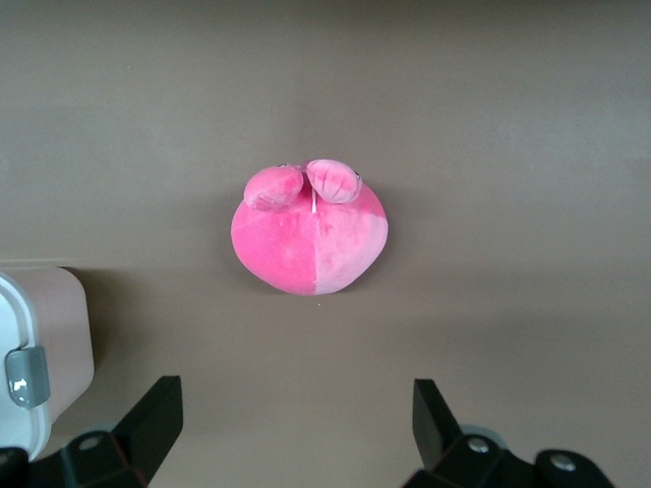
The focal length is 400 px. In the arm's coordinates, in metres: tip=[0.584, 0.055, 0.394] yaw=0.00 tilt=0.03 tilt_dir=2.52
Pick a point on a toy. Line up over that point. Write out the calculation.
Toy: pixel (310, 229)
Where the gripper would land: (322, 276)
Gap right in the image ≈ -0.010 m
Gap up in the image ≈ 0.052 m
Image right, in the arm's axes = (cos(yaw), sin(yaw)) = (cos(0.00), sin(0.00)) = (1.000, 0.000)
Image up, in the arm's axes = (-sin(yaw), cos(yaw)) = (0.000, 1.000)
Move = gap right × image right + gap up × image up = -0.010 × (1.000, 0.000) + 0.052 × (0.000, 1.000) = (-0.010, 0.052) m
New position = tip + move = (0.584, 0.055) + (-0.010, 0.052) = (0.574, 0.107) m
Distance to move = √((-0.010)² + 0.052²) = 0.053 m
Lined up already (within 0.02 m)? 0.053 ≥ 0.02, so no
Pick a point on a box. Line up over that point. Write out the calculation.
Box: pixel (46, 325)
Where the gripper would land: (322, 276)
Gap right in the image ≈ -0.321 m
Gap up in the image ≈ -0.057 m
Image right, in the arm's axes = (cos(yaw), sin(yaw)) = (cos(0.00), sin(0.00)) = (1.000, 0.000)
Image up, in the arm's axes = (-sin(yaw), cos(yaw)) = (0.000, 1.000)
Move = gap right × image right + gap up × image up = -0.321 × (1.000, 0.000) + (-0.057) × (0.000, 1.000) = (-0.321, -0.057) m
New position = tip + move = (0.584, 0.055) + (-0.321, -0.057) = (0.263, -0.002) m
Distance to move = √((-0.321)² + (-0.057)²) = 0.326 m
Lined up already (within 0.02 m)? 0.326 ≥ 0.02, so no
